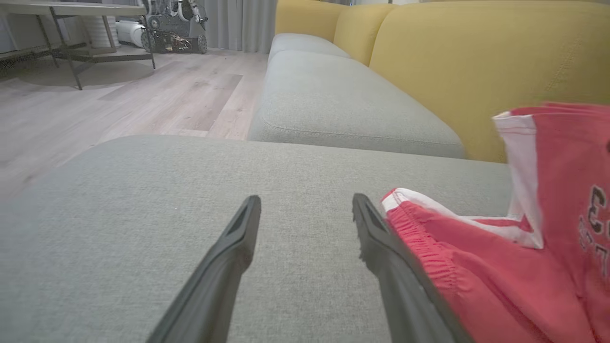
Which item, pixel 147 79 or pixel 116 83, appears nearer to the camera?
pixel 116 83

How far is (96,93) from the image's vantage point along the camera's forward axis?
139.8 cm

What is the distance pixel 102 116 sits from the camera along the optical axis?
3.791 feet

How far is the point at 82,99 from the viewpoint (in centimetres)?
129.2

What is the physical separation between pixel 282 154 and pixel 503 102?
56.6 centimetres

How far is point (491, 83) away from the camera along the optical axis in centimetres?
57.9

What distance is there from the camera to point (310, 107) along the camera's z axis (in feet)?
1.890

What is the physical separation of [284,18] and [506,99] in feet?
8.114

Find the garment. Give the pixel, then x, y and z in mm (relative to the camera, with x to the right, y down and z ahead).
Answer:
[500,267], at (137, 60, 158)

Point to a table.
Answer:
(71, 10)

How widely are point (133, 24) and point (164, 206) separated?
3408 millimetres

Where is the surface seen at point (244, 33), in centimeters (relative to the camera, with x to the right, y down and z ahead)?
(-81.5, -201.6, 311.2)

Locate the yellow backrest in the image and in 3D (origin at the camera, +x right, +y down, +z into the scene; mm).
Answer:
(476, 62), at (476, -332, 627)

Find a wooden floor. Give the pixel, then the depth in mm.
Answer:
[143, 95], 1444 mm

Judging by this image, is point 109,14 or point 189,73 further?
point 189,73

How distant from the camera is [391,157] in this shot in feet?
1.266

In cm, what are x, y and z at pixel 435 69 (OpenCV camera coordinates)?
(45.4, -39.1, 79.5)

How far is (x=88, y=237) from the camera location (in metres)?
0.194

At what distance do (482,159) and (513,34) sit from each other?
30.7 cm

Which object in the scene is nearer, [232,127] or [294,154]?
[294,154]

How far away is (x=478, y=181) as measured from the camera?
0.339 m
